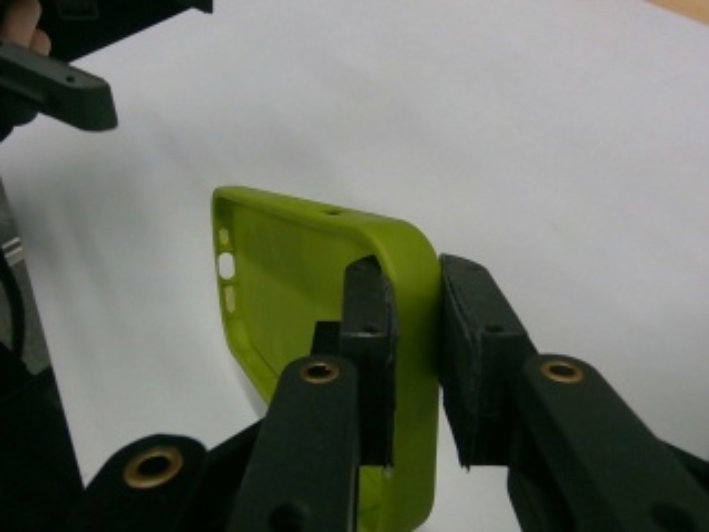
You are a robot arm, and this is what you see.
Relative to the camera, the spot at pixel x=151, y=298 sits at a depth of 29.7 centimetres.
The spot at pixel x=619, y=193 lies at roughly 27.7 centimetres from the camera.
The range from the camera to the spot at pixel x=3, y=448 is 34.4 centimetres.
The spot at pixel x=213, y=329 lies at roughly 27.6 centimetres from the camera.
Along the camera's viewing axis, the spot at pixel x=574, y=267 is 25.5 centimetres out.
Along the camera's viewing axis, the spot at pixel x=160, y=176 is 36.1 centimetres out.
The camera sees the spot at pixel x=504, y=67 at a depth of 36.2 centimetres.
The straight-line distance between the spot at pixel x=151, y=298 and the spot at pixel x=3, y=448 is 17.0 centimetres.
